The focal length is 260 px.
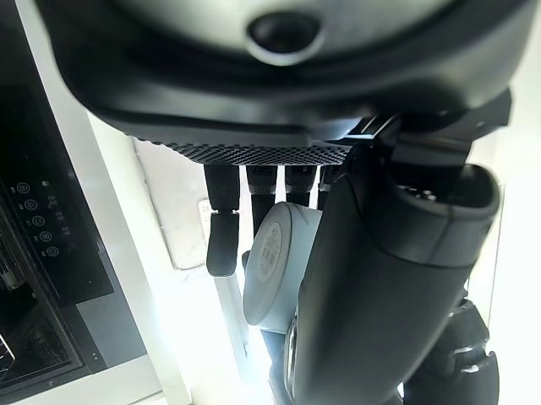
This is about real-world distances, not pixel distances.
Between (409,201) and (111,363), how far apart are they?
1.821 ft

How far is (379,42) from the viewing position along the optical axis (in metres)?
0.04

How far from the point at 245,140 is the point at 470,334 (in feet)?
0.47

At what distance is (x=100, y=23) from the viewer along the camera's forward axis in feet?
0.13

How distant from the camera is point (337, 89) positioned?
46mm

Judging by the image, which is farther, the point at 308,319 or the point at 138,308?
the point at 138,308

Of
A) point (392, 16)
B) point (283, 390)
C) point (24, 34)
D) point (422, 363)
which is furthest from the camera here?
point (24, 34)

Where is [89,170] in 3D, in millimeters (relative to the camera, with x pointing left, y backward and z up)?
(252, -330, 57)

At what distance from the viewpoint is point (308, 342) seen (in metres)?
0.07

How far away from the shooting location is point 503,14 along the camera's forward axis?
3.7cm

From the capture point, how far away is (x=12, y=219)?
333mm

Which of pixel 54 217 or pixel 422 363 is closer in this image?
pixel 422 363

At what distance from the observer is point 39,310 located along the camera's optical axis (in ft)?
1.22

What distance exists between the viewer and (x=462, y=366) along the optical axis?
0.412 ft

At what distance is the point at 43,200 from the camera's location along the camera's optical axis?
340 mm

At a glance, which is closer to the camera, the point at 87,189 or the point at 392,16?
the point at 392,16

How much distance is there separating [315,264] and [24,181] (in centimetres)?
43.4

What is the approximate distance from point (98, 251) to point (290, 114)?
0.43 meters

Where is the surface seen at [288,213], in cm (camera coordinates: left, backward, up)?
(-0.2, -11.4, 0.0)

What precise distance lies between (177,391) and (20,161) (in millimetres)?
428

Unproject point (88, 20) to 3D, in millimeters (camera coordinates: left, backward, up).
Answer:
(32, -41, 32)

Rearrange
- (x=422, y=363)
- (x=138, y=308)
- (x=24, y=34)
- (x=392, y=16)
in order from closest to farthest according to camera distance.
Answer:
1. (x=392, y=16)
2. (x=422, y=363)
3. (x=24, y=34)
4. (x=138, y=308)

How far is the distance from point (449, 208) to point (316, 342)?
45 millimetres
